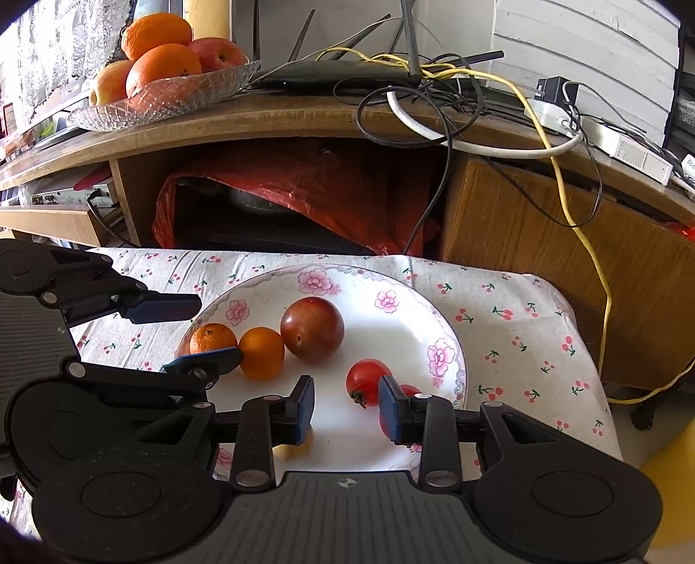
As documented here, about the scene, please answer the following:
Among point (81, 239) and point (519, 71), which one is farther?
point (519, 71)

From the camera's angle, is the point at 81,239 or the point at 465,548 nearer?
the point at 465,548

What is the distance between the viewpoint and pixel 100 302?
0.396ft

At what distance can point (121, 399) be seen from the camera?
0.10m

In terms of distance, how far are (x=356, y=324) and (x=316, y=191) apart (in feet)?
0.56

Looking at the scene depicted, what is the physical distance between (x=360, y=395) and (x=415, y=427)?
0.09 metres

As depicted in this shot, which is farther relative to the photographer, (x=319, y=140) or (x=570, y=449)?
(x=319, y=140)

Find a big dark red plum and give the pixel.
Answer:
[312, 329]

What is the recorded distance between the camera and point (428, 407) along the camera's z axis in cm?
9.3

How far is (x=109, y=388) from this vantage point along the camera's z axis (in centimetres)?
9.0

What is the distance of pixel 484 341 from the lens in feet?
0.76

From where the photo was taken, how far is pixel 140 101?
20.4 centimetres

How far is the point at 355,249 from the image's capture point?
35.7 centimetres

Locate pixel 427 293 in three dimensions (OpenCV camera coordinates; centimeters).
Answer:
(6.4, -1.0, 26.3)

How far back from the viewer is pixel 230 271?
28.2 cm

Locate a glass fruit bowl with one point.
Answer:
[173, 97]

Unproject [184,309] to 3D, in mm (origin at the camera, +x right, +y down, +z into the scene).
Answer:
(-97, 2, 172)

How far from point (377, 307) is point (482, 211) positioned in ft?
0.43

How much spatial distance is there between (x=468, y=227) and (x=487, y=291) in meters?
0.06
